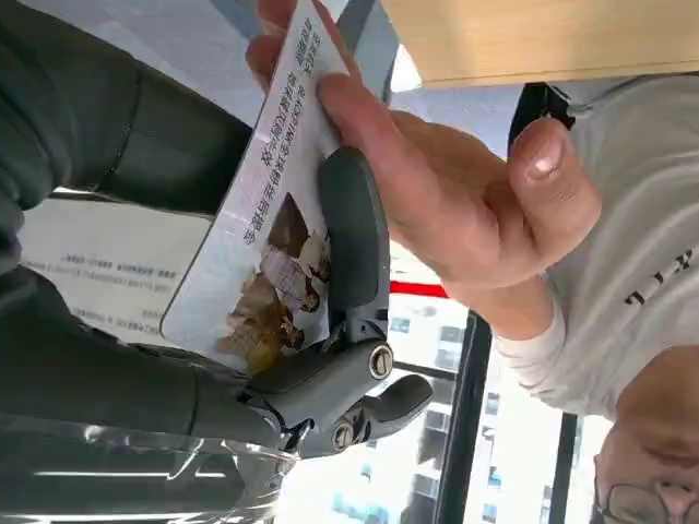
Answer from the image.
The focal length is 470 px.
* **the point at (684, 260) depth value:** 0.56 m
* **shallower of the point at (676, 231) and the point at (135, 259):** The point at (676, 231)
* **distance from camera to the point at (75, 251):** 3.30 m
